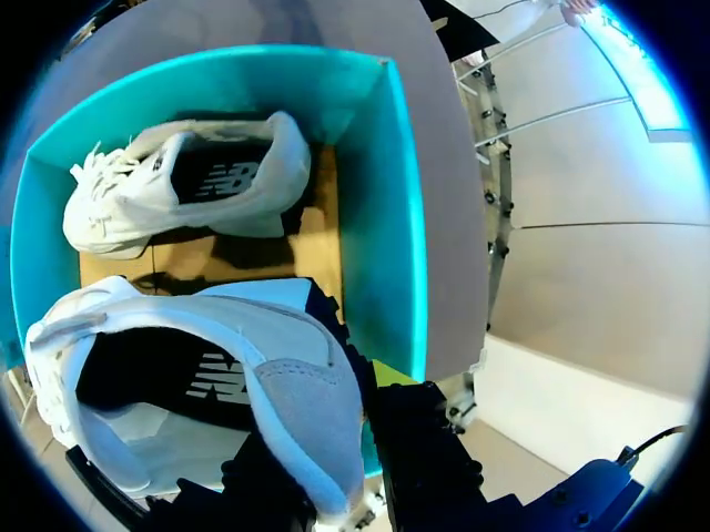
Operator: Need depth of the teal shoebox located at (386, 211) from the camera. Answer in cm. Answer in JSON.
Robot: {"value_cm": 14.6}
Operator: Need depth of the brown cardboard floor located at (323, 237) from the camera. Answer in cm. Answer in JSON.
Robot: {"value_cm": 24.2}
Operator: Need depth of the point at (331, 84) from the camera. Answer in cm. Answer in JSON.
Robot: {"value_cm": 13.3}
Operator: Need depth of the point at (494, 382) from the camera. Answer in cm. Answer in JSON.
Robot: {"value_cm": 106.5}
